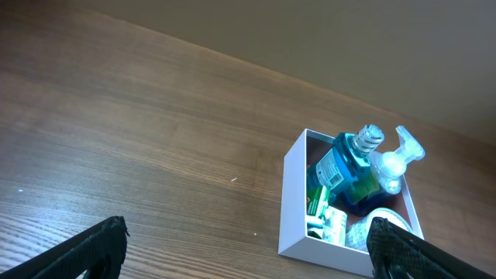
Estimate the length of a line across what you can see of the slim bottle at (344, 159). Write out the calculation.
Real span: about 6.6 cm
Opposite edges: (332, 148), (364, 176)
Span in pixels = sqrt((364 - 332)^2 + (176 - 148)^2) = 43 px
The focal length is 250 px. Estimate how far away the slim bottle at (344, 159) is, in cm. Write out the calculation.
Distance = focal length * real span / span in pixels = 250 * 6.6 / 43 = 38.4 cm
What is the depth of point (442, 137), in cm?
73.0
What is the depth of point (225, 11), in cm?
57.7
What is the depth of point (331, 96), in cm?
68.5
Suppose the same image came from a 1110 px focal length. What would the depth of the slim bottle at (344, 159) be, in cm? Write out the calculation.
Distance = focal length * real span / span in pixels = 1110 * 6.6 / 43 = 170.4 cm
